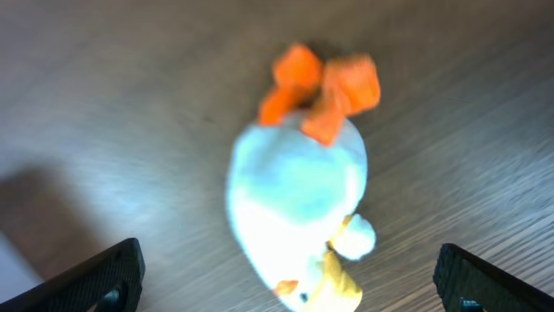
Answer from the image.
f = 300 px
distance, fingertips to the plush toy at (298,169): 7cm.
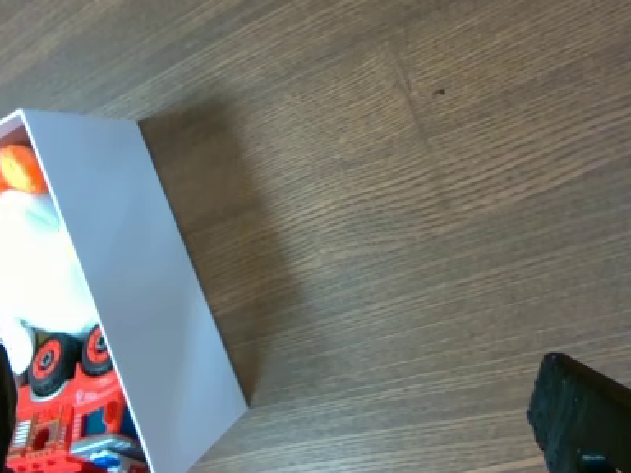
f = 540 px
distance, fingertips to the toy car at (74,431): 22cm.
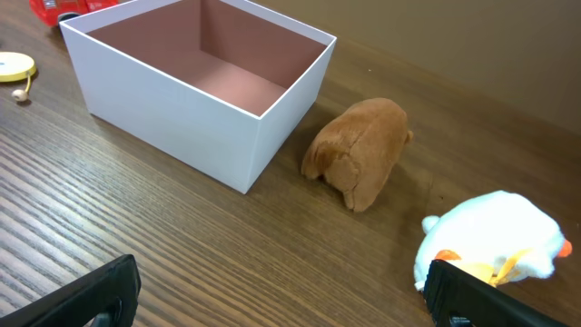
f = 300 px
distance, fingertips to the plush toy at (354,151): 17cm.
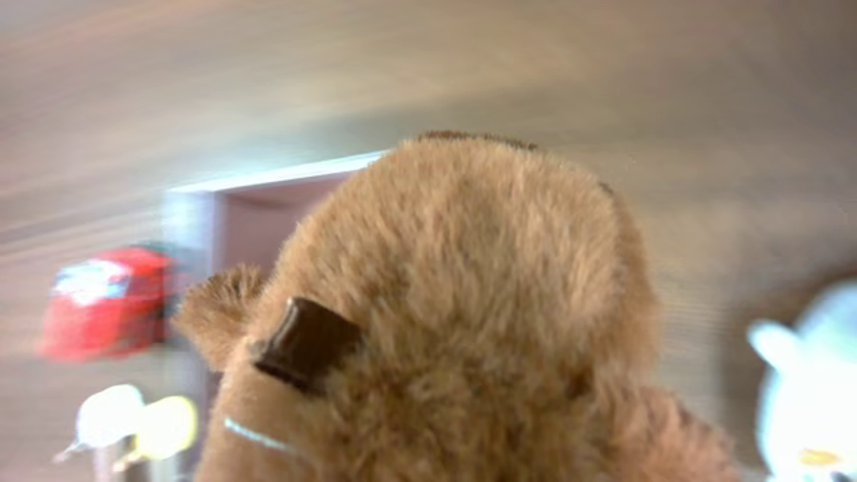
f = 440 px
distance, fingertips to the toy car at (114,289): 37cm.
